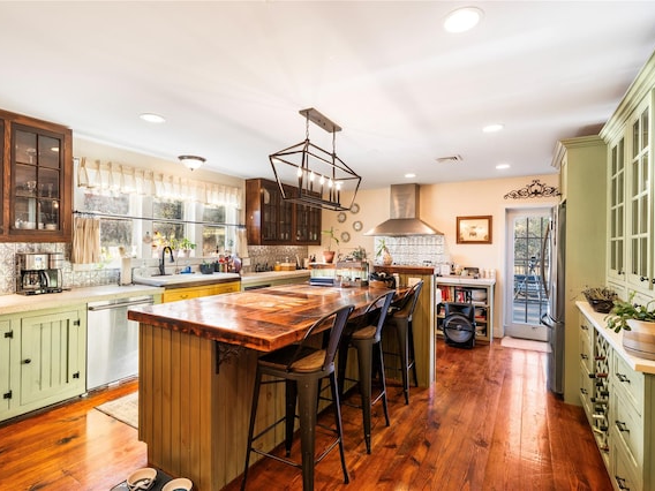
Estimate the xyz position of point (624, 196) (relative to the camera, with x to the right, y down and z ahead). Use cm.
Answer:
(214, -35, 257)

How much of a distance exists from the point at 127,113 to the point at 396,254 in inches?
187

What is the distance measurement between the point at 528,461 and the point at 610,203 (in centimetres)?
216

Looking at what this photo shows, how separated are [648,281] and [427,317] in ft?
6.06

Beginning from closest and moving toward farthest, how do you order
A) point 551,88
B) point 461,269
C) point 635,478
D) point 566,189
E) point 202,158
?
point 635,478 < point 551,88 < point 566,189 < point 202,158 < point 461,269

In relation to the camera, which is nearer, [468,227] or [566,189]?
[566,189]

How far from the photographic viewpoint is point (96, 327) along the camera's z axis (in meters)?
3.20

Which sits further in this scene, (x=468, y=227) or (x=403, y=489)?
(x=468, y=227)

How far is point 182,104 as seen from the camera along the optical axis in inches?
107

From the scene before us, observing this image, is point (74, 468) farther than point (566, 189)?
No

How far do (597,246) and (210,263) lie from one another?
450 cm

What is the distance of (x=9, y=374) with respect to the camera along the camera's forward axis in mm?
2671

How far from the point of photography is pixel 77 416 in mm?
2828

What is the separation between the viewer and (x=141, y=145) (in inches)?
153

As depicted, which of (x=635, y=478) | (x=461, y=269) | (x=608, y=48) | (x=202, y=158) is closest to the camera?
(x=635, y=478)

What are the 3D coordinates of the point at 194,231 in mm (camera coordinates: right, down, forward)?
(-1900, -204, 4954)

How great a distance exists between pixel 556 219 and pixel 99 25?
400cm

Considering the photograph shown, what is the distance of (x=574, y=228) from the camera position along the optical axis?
3175 millimetres

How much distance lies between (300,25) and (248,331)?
1524 mm

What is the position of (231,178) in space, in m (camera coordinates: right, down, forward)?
(-1.51, -1.05, 5.46)

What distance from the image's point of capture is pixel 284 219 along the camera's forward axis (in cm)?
613

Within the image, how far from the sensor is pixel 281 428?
8.18 ft

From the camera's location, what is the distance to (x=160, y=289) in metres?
3.71
